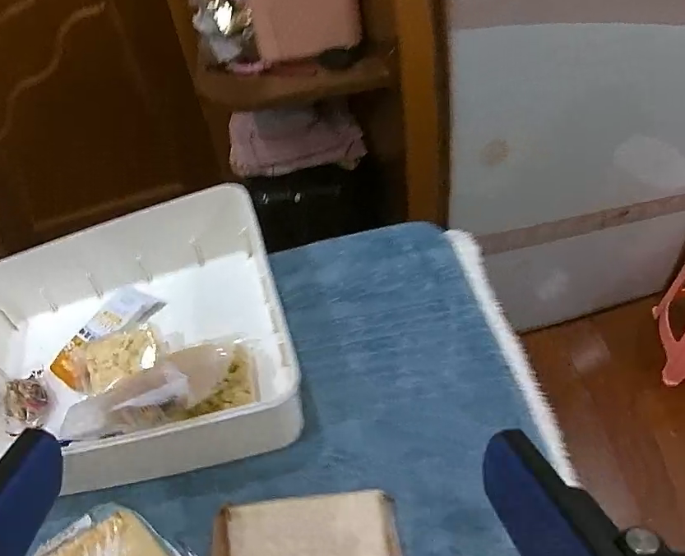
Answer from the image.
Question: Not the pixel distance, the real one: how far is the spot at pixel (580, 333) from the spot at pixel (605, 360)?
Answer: approx 10.1 centimeters

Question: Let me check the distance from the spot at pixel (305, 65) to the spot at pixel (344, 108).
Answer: Approximately 31.0 centimeters.

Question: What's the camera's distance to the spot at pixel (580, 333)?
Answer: 119.9 centimeters.

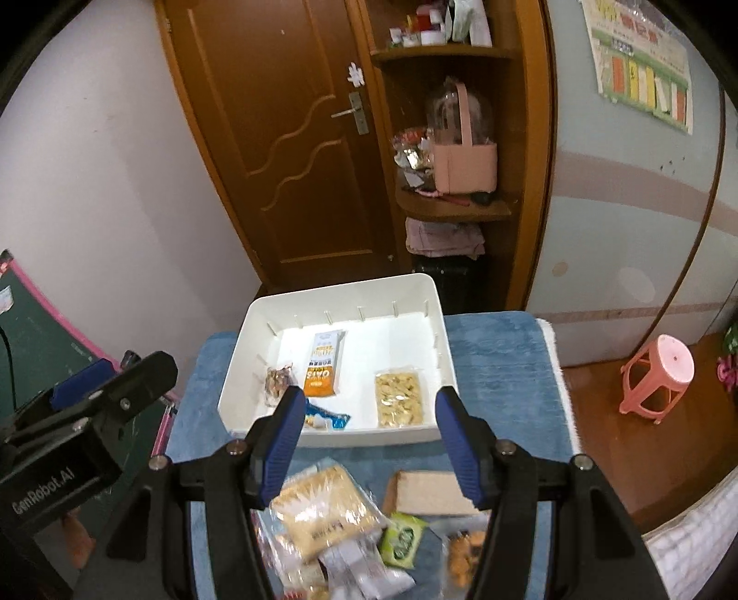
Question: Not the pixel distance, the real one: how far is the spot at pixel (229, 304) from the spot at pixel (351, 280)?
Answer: approx 69.6 centimeters

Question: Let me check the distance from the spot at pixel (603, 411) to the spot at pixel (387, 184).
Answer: Approximately 137.3 centimeters.

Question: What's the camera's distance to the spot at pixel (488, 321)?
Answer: 45.0 centimeters.

